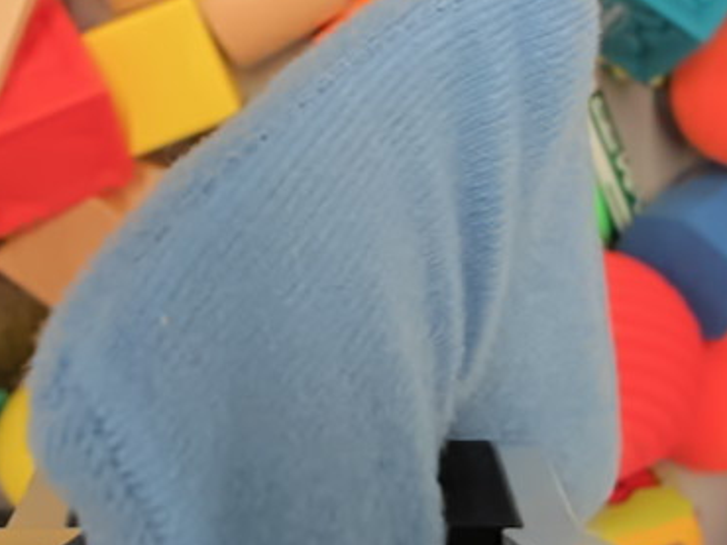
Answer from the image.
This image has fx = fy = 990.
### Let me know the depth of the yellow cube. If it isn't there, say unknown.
33.9 cm

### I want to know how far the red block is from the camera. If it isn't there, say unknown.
30.3 cm

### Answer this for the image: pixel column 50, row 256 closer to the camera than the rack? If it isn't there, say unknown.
unknown

